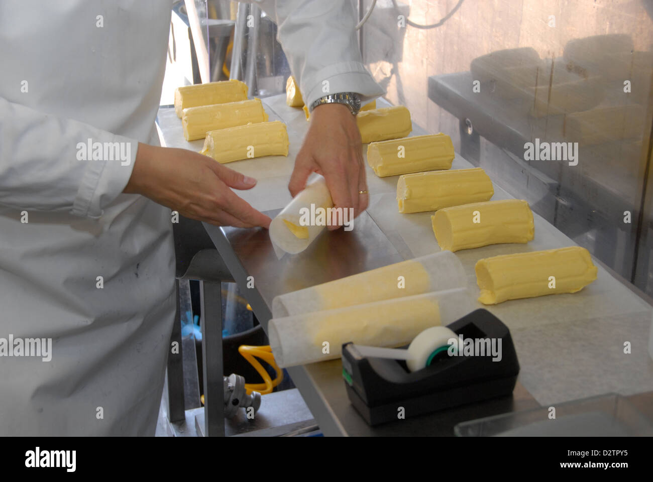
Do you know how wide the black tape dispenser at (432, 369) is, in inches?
2.9 inches
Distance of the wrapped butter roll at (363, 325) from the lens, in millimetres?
974 millimetres
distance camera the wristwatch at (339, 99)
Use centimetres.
129.7 centimetres
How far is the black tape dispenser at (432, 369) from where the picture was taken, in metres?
0.908 metres
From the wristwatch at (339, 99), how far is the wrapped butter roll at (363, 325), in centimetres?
42.1 centimetres
